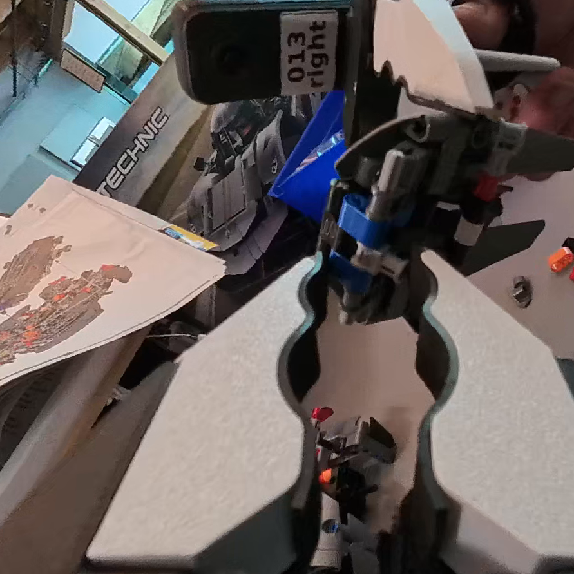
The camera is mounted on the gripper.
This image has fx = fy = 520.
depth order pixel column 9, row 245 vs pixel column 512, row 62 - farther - pixel column 9, row 245
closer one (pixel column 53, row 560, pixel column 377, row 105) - pixel column 53, row 560
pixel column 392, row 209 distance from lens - 13.4 cm
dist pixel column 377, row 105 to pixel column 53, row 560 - 21.5 cm
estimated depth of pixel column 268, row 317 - 10.7 cm
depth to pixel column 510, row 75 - 18.8 cm
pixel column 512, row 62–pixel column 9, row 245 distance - 47.0 cm
